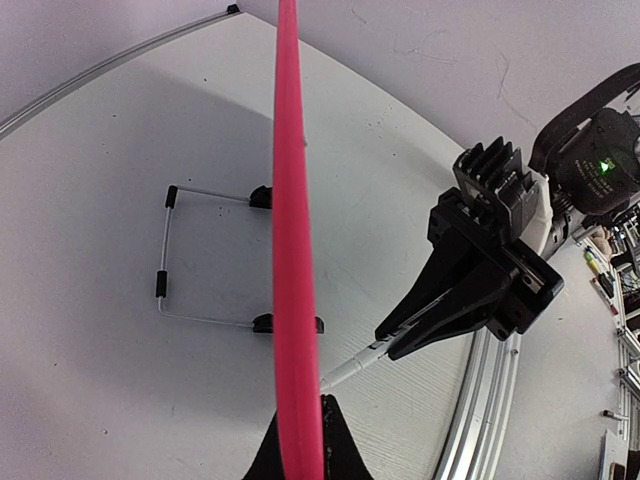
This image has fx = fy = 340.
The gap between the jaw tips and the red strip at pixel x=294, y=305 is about 2.2 inches.
